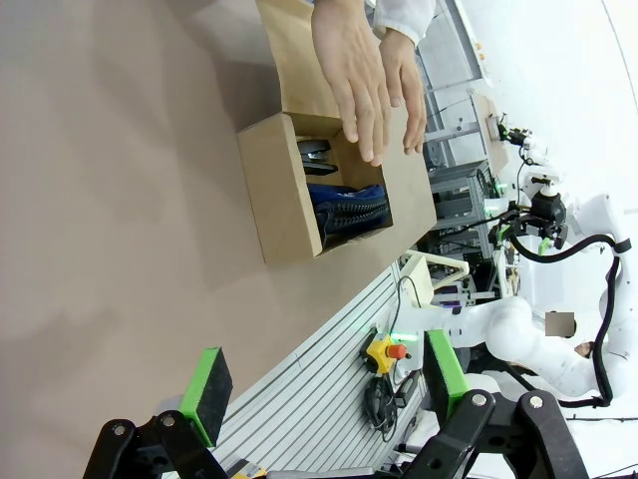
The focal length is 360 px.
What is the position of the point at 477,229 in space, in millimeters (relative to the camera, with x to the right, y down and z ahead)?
(1129, -115, 2449)

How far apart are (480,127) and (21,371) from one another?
2.410 m

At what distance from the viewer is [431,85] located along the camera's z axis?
3.374 m

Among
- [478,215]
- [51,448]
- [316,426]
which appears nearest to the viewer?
[51,448]

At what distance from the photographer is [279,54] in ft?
1.377

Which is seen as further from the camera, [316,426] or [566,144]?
[566,144]

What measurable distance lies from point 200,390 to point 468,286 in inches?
108.30

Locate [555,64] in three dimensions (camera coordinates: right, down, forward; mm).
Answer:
(2448, -1877, 2869)

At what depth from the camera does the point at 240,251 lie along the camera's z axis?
45.5cm

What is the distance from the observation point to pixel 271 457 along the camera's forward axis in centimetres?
62.0

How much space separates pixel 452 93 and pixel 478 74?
18.96 inches

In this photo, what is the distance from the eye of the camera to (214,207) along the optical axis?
0.429 meters

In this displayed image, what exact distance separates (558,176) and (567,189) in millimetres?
78

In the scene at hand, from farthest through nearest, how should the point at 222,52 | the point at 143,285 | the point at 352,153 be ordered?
the point at 352,153 → the point at 222,52 → the point at 143,285

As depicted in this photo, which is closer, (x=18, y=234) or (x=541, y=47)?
(x=18, y=234)

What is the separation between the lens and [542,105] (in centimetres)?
310.0

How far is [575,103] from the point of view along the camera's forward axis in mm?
2873

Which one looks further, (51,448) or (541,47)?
(541,47)

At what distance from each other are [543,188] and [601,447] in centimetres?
232.0

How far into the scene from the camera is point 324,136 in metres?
0.623

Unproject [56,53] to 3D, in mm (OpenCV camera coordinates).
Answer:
(-272, -197, 263)

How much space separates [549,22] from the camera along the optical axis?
2731 mm

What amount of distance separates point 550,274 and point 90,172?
266.8cm
